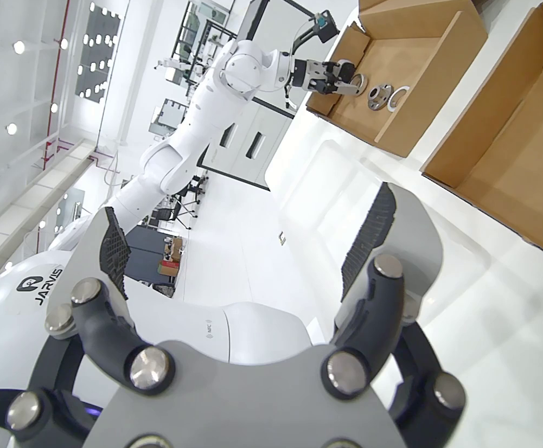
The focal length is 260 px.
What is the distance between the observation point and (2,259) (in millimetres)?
3990

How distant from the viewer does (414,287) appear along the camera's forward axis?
3.20 inches

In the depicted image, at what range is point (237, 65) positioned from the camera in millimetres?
487

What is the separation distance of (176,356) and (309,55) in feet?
3.886

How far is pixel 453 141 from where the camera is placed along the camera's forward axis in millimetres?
308

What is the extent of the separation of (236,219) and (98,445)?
3527mm

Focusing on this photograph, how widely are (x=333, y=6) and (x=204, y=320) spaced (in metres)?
3.136

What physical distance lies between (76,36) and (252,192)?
5.085 meters

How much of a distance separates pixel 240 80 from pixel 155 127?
583.6 cm

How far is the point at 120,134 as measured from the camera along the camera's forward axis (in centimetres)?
556.1

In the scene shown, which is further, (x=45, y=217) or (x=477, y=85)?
(x=45, y=217)

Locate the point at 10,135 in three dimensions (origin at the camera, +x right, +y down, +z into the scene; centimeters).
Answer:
(-465.9, -153.7, 396.8)

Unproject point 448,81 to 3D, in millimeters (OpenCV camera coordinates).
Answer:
(267, -213, 374)

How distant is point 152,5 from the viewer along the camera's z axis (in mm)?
4492

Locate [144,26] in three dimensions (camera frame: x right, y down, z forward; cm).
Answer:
(-265.2, -405.5, 465.5)

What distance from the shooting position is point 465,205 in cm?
33.8

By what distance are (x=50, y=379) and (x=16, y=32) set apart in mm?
5786

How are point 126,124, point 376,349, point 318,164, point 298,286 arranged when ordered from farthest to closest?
point 126,124, point 298,286, point 318,164, point 376,349

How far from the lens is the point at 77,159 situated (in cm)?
532.3

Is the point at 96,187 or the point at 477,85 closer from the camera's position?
the point at 477,85

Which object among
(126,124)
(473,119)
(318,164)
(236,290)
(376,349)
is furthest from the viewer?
(126,124)

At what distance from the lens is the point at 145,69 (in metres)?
5.029
